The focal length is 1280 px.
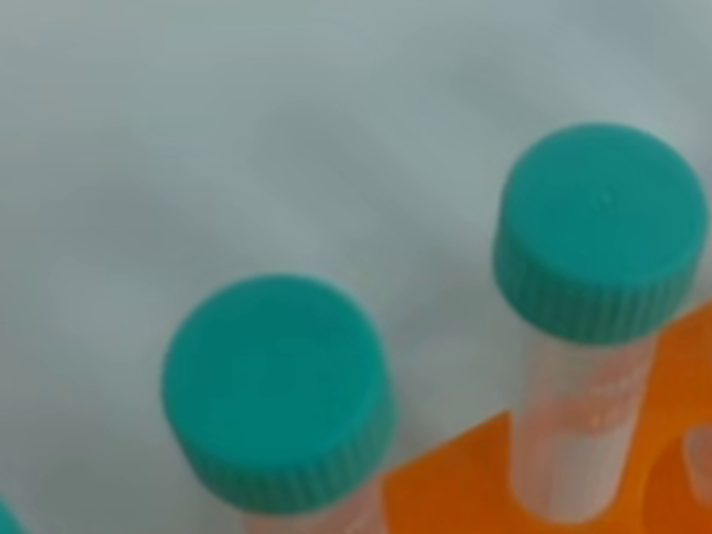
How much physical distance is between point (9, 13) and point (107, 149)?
0.156ft

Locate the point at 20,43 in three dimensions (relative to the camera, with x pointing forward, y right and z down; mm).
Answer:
(313, -77, -51)

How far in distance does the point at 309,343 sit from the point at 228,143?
0.586 feet

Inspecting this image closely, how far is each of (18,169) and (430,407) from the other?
4.23 inches

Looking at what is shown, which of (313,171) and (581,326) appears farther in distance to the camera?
(313,171)

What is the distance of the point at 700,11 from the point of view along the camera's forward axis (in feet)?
1.01

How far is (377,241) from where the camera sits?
0.28 m

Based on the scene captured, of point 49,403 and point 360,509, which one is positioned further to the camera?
point 49,403

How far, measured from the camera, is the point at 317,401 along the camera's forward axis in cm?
11.8

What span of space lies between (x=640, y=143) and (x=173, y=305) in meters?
0.16

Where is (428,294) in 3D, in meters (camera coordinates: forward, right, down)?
(0.271, 0.015, 0.006)

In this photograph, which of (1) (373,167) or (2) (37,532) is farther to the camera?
(1) (373,167)

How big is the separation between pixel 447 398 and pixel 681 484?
2.80 inches

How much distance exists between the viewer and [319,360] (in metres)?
0.12

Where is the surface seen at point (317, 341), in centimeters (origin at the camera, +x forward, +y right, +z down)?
(12.1, -0.4, 0.7)

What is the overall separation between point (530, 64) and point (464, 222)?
0.05 metres

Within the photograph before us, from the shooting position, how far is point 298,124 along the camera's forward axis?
0.30m

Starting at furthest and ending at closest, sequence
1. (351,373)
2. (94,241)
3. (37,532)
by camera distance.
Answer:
(94,241) → (37,532) → (351,373)

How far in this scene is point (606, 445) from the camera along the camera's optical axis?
15.8 centimetres

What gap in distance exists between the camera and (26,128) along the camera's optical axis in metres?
0.30

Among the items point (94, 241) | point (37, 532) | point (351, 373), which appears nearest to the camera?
point (351, 373)

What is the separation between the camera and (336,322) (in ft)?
0.40

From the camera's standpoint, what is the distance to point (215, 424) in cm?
11.8
